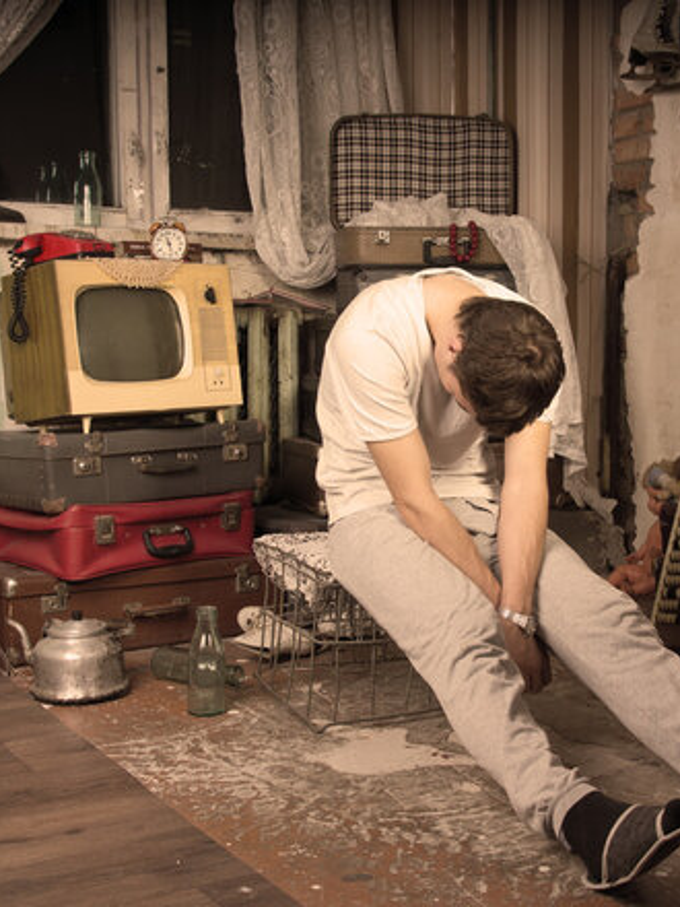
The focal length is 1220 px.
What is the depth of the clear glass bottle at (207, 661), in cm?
271.3
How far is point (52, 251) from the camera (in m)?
3.283
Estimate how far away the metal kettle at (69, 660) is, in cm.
279.9
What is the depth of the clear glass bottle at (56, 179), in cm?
405.1
